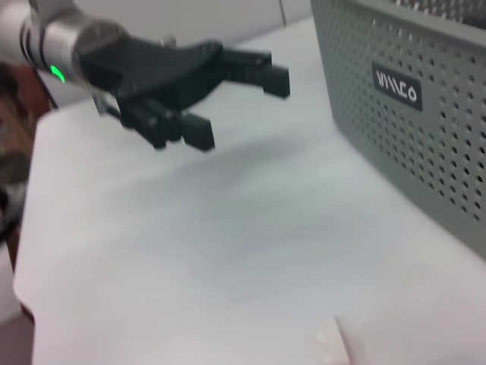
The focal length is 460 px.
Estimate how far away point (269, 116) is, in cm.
53.9
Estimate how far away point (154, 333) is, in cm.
33.4
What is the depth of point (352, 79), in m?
0.38
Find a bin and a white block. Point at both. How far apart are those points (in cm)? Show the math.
Bin: pixel (425, 122), depth ~ 29.8 cm
White block: pixel (330, 346), depth ~ 29.1 cm
Difference in the image plane ~ 15.5 cm
Depth difference = 29.8 - 29.1 = 0.7 cm
Straight-line distance = sqrt(difference in the image plane**2 + depth difference**2) = sqrt(15.5**2 + 0.7**2) = 15.5 cm
